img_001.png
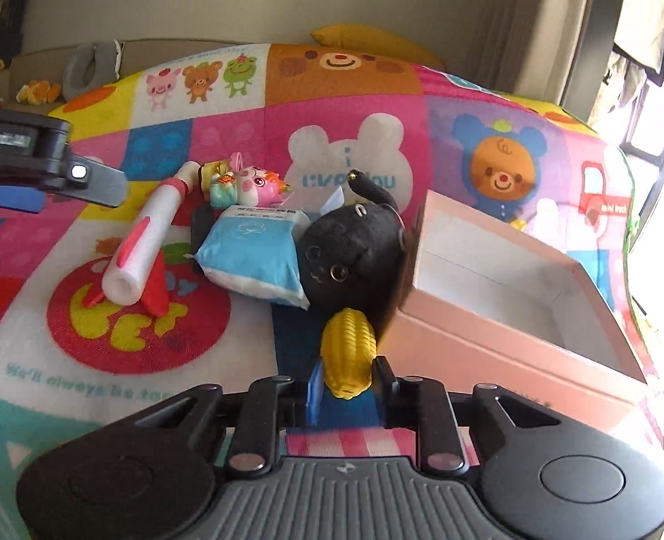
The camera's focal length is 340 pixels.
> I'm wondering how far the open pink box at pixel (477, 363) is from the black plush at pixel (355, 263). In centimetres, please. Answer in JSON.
{"value_cm": 9.3}
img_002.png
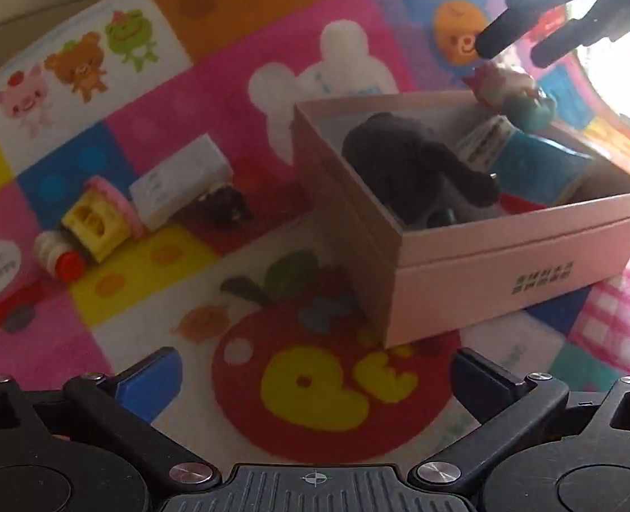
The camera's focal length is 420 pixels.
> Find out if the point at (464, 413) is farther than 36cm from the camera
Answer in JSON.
{"value": false}
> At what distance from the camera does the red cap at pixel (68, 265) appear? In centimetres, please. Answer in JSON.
{"value_cm": 24.6}
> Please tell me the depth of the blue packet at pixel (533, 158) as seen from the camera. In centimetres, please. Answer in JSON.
{"value_cm": 26.9}
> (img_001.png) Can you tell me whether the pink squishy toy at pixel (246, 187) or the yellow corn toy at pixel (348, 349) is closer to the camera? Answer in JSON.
{"value": "yellow corn toy"}
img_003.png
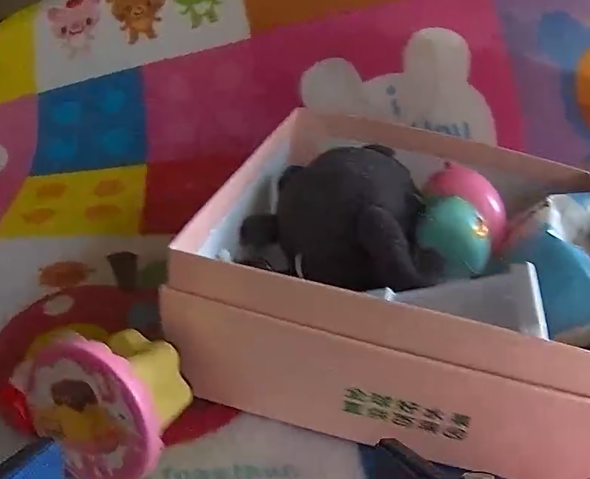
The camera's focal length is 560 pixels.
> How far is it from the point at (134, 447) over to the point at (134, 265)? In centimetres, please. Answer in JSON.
{"value_cm": 15.6}
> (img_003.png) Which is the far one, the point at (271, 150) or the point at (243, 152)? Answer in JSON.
{"value": "point at (243, 152)"}
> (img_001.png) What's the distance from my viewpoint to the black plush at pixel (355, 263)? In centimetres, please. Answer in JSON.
{"value_cm": 20.5}
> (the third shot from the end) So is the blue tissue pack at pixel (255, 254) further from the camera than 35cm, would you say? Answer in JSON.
{"value": false}
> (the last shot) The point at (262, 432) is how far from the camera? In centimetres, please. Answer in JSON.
{"value_cm": 21.4}
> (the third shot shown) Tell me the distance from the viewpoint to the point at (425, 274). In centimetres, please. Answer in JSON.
{"value_cm": 25.1}
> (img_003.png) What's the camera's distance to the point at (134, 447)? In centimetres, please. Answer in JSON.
{"value_cm": 16.7}
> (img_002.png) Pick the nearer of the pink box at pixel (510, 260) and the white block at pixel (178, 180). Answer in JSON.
{"value": "pink box"}
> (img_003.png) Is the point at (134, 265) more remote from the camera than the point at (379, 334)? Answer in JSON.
{"value": true}
